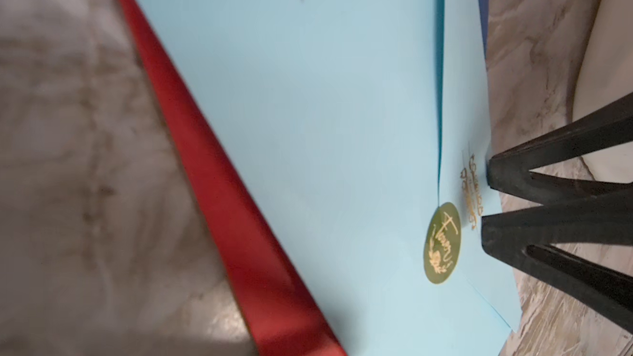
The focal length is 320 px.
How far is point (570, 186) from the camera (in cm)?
13.4
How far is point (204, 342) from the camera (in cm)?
8.3
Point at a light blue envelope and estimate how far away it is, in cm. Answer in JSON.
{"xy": [309, 10], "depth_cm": 7.8}
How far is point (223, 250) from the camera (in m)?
0.080
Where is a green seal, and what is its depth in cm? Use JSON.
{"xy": [443, 236], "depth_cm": 13.6}
